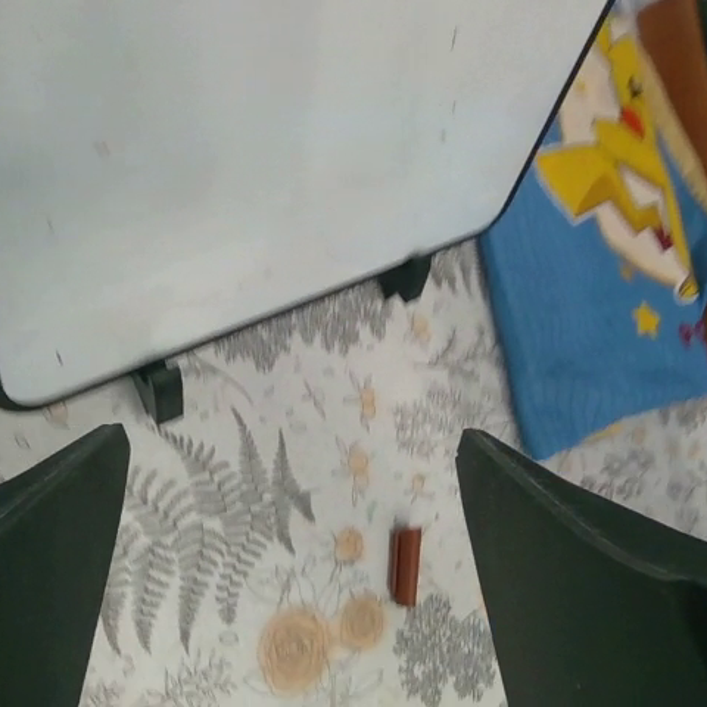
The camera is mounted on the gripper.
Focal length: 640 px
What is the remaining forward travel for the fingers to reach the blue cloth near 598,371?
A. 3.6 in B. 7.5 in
B
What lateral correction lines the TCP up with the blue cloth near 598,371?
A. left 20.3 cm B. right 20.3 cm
B
